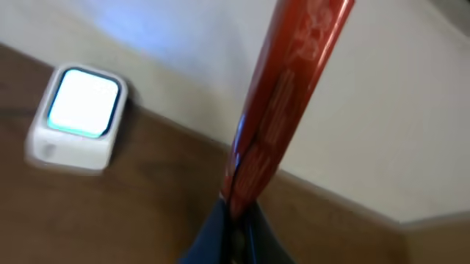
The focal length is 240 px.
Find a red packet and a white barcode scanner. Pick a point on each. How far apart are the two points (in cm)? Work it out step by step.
Red packet: at (307, 22), depth ≈ 6.0 cm
White barcode scanner: at (74, 127), depth ≈ 29.1 cm
Difference in the image plane ≈ 21.5 cm
Depth difference = 29.1 - 6.0 = 23.1 cm
Straight-line distance = √(difference in the image plane² + depth difference²) = √(21.5² + 23.1²) = 31.6 cm
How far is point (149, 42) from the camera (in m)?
0.31
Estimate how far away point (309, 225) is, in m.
0.50
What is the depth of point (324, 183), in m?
0.52
